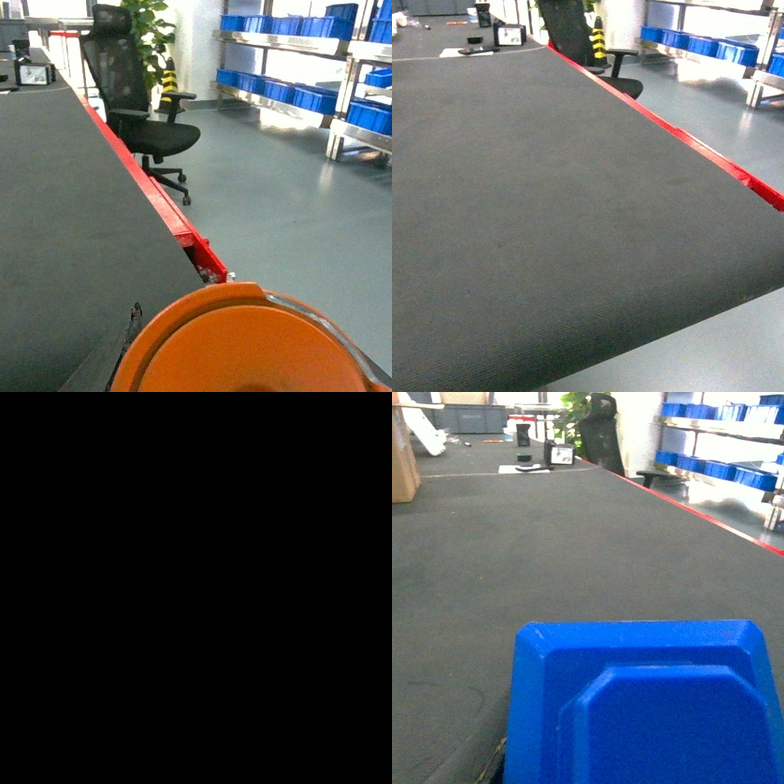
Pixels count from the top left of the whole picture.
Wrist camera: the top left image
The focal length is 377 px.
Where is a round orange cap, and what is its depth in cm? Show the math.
Position in the image: (247, 375)
Edge pixels: (120, 365), (369, 365)
Size in pixels = 369 − 120 = 249 px
Actual size ≈ 4.4 cm
Distance = focal length × actual size ÷ size in pixels = 377 × 4.4 ÷ 249 = 6.7 cm
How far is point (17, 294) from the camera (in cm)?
43.8
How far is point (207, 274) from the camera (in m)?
0.527
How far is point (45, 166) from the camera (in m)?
0.805
